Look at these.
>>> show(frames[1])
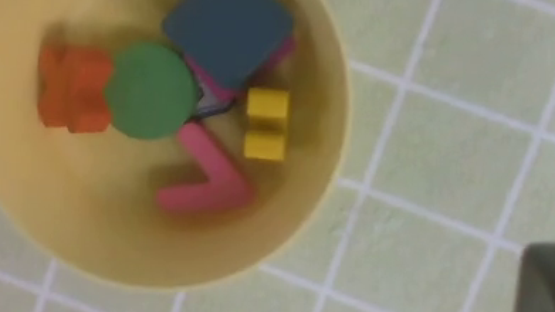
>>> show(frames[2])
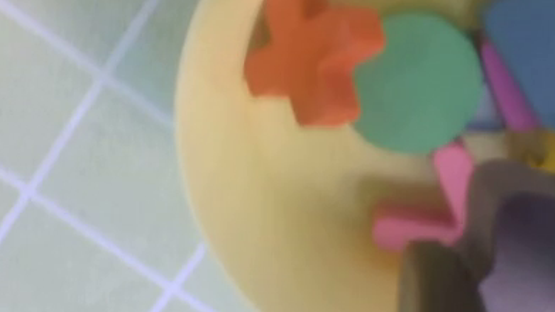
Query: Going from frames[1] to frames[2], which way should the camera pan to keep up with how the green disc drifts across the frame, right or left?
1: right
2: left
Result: 1
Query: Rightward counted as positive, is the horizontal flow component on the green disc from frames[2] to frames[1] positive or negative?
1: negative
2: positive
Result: 1
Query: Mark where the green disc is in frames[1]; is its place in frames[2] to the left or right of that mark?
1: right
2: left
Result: 1
